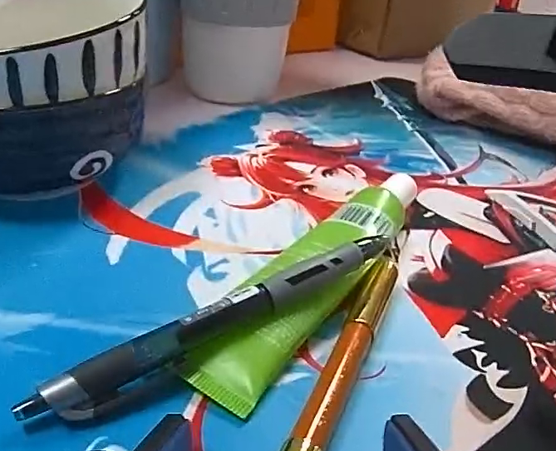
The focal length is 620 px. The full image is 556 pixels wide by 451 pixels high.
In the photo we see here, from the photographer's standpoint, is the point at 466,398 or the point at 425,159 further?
the point at 425,159

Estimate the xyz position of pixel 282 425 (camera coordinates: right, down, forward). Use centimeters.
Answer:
(0.1, 5.8, 17.4)

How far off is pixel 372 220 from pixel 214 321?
88mm

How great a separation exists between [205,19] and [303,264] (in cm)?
23.5

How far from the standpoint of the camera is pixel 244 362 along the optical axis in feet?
0.602

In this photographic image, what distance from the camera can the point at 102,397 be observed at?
0.538ft

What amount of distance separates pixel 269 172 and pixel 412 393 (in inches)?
6.33

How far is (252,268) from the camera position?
0.243 metres

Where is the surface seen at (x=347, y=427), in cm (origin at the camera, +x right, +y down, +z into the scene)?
(2.1, 6.0, 17.6)

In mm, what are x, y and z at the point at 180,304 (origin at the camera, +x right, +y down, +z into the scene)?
(-35, 28, 219)

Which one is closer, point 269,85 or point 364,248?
point 364,248

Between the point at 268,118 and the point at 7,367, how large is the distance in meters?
0.255

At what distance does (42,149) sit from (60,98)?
0.022 m

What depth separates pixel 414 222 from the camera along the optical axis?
293 millimetres

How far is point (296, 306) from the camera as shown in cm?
20.2

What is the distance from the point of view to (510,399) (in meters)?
0.194

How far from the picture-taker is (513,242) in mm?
289

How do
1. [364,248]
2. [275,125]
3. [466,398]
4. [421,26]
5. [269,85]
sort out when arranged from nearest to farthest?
1. [466,398]
2. [364,248]
3. [275,125]
4. [269,85]
5. [421,26]

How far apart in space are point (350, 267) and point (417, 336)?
0.117 feet

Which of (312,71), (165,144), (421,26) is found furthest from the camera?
(421,26)

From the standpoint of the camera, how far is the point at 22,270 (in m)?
0.224

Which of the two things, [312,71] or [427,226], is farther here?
[312,71]

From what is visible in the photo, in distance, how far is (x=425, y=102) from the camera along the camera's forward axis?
435 millimetres
